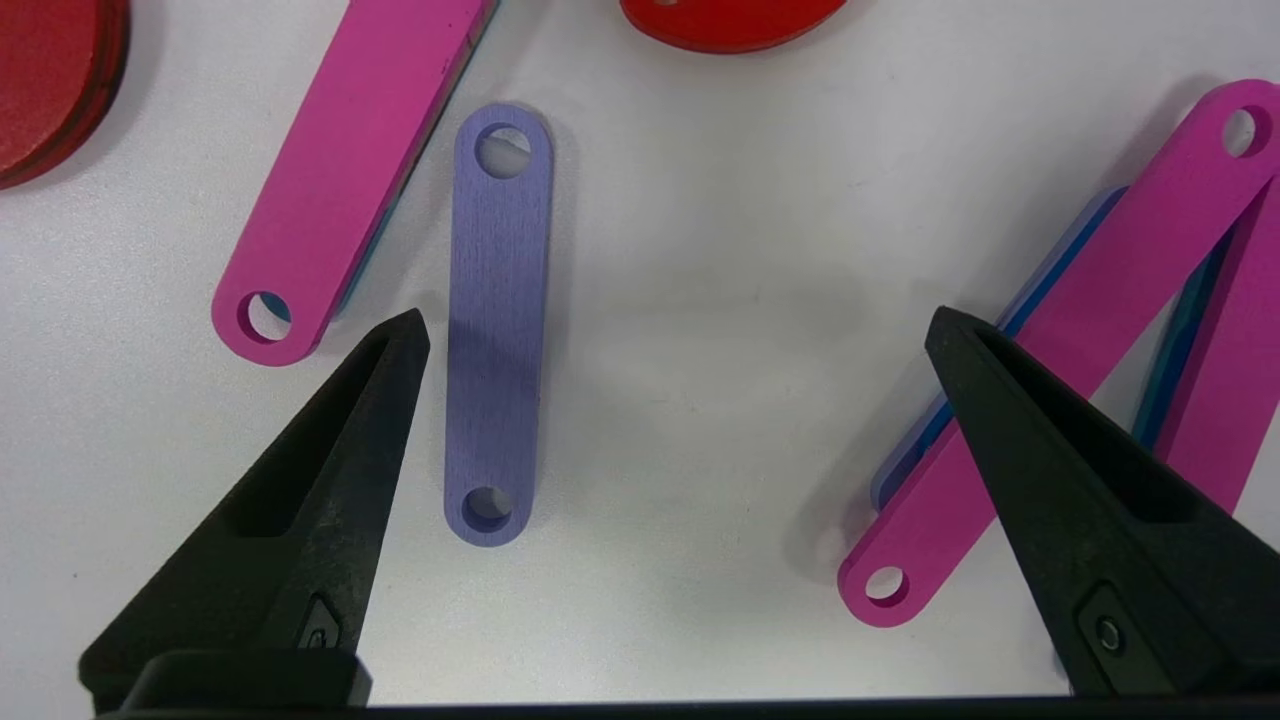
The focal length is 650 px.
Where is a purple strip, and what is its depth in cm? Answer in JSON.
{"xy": [496, 326], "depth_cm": 12.6}
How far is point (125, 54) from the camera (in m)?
0.118
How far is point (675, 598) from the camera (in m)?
0.146
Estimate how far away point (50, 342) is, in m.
0.127
